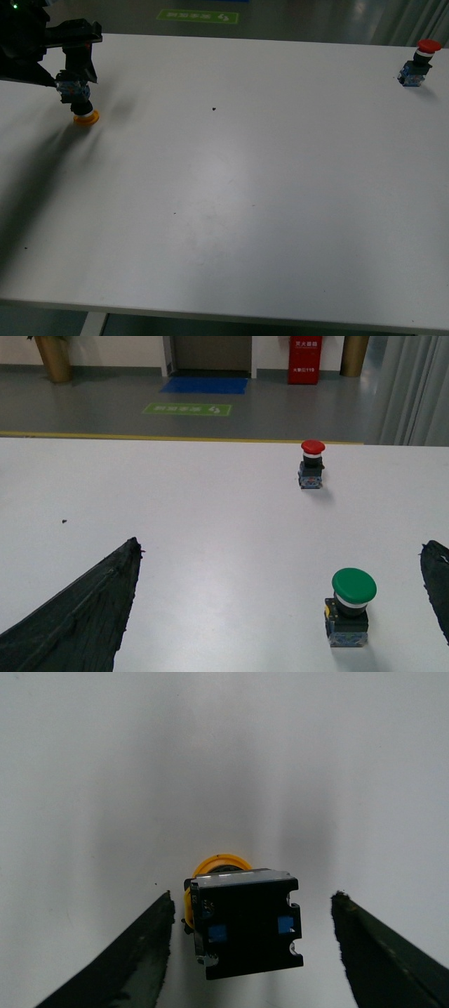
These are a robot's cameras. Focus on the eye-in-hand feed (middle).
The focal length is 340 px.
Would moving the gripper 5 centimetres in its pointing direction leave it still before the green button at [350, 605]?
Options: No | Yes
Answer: Yes
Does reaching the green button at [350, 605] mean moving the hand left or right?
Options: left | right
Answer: right
